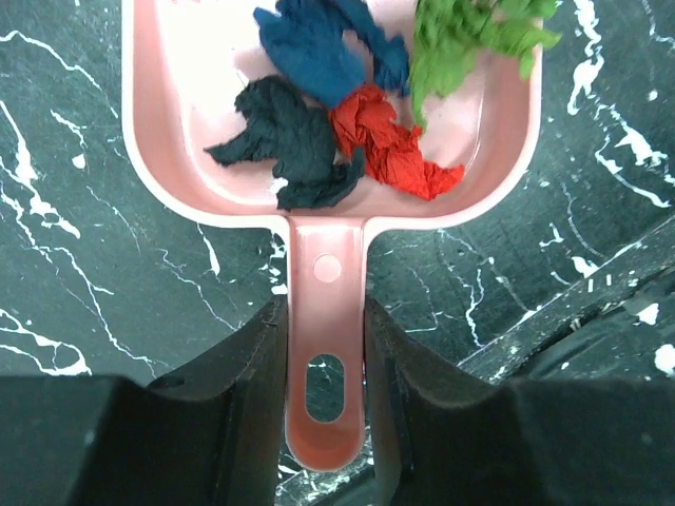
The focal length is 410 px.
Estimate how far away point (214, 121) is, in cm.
16.1
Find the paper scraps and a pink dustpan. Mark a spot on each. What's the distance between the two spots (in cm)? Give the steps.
Paper scraps: at (384, 142), depth ≈ 14.3 cm
Pink dustpan: at (174, 127), depth ≈ 15.6 cm
Difference across the image ≈ 7.9 cm
Depth difference = 15.6 - 14.3 = 1.3 cm
Straight-line distance = √(difference across the image² + depth difference²) = √(7.9² + 1.3²) = 8.0 cm
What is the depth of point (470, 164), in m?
0.16
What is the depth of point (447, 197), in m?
0.15
